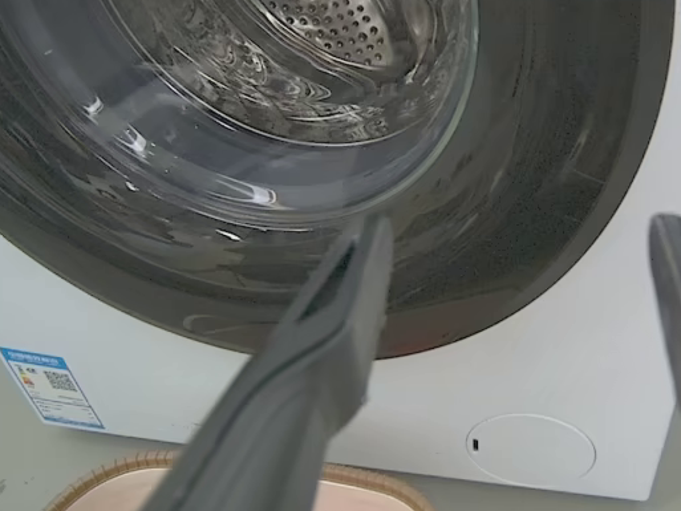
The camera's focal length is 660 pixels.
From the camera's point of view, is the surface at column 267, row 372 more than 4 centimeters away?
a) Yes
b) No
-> a) Yes
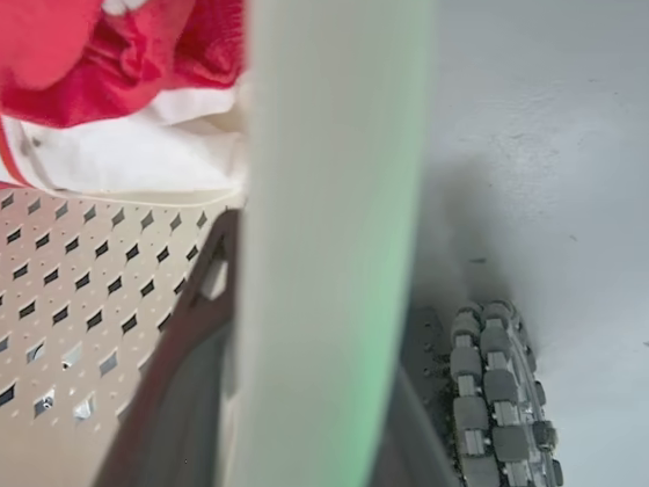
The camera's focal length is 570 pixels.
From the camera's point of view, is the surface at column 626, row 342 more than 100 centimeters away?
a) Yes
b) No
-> b) No
